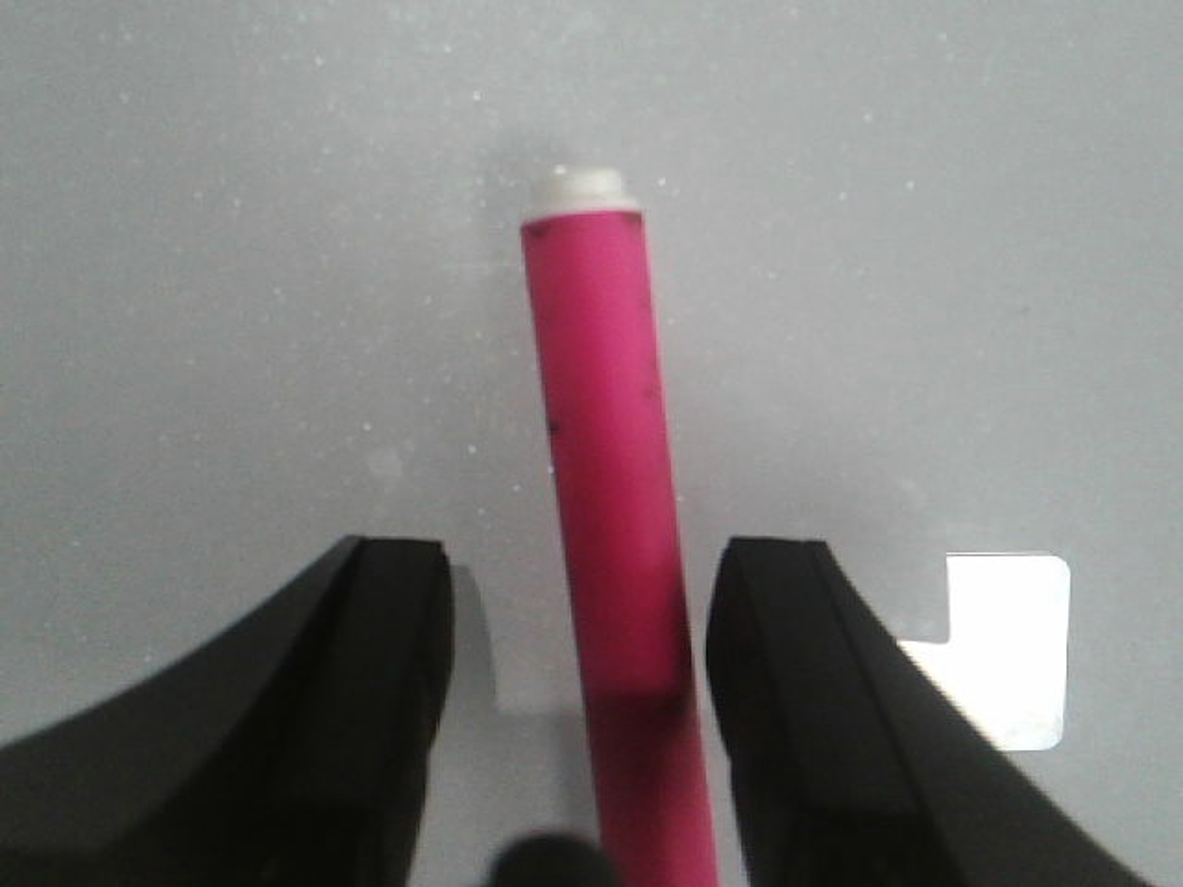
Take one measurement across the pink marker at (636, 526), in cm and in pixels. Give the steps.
Actual size ≈ 1.3 cm
Opposite edges: (565, 536), (675, 522)
Size in the image = √((675 - 565)² + (536 - 522)²) = 111 px
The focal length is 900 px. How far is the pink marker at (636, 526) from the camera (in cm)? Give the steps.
Distance = focal length × actual size / size in the image = 900 × 1.3 / 111 = 10.5 cm
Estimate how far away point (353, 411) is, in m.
0.121
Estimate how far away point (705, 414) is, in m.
0.121
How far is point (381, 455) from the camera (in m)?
0.121
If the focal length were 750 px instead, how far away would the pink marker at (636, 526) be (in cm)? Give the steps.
Distance = focal length × actual size / size in the image = 750 × 1.3 / 111 = 8.8 cm
